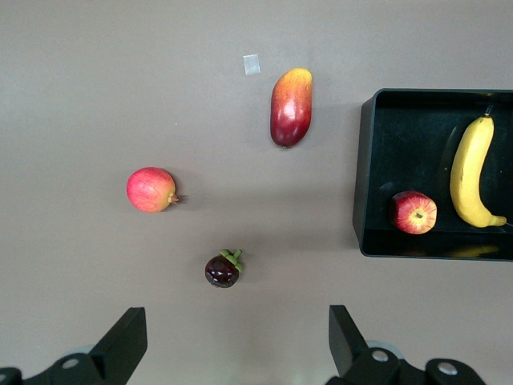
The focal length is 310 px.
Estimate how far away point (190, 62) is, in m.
0.511
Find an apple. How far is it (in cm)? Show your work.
Pixel: (414, 212)
Endpoints: (411, 234), (415, 191)
Size in pixels = sqrt((415 - 411)**2 + (234 - 191)**2) = 43 px
Real size ~ 6.9 cm
Distance = focal length * real size / size in pixels = 310 * 6.9 / 43 = 49.7 cm
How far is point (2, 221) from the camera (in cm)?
60.4
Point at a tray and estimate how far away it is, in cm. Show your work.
Pixel: (368, 168)
Endpoints: (432, 258), (434, 90)
Size in pixels = sqrt((434 - 432)**2 + (258 - 90)**2) = 168 px
Real size ~ 24.2 cm
Distance = focal length * real size / size in pixels = 310 * 24.2 / 168 = 44.7 cm
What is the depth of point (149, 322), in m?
0.637
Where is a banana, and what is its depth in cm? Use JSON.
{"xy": [471, 170], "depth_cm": 49.1}
